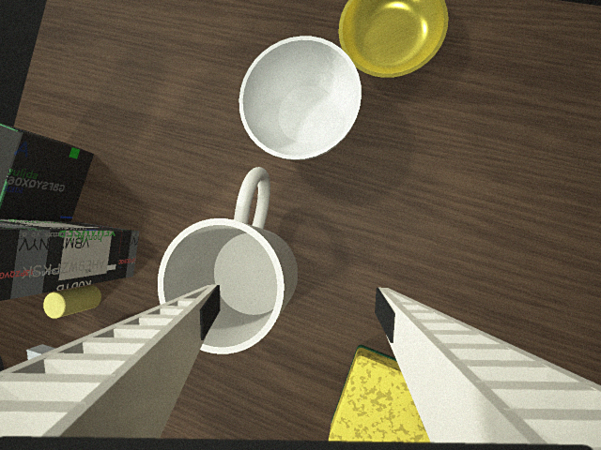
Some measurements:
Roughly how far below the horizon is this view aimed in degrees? 79
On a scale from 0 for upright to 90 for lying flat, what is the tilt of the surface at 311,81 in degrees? 50
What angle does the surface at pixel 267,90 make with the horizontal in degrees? 56
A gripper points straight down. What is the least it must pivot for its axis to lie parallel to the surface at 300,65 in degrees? 32
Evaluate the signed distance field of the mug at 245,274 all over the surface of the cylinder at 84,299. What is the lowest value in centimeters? 11
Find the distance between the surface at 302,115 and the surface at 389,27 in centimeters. 10
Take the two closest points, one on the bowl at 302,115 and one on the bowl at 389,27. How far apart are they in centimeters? 1
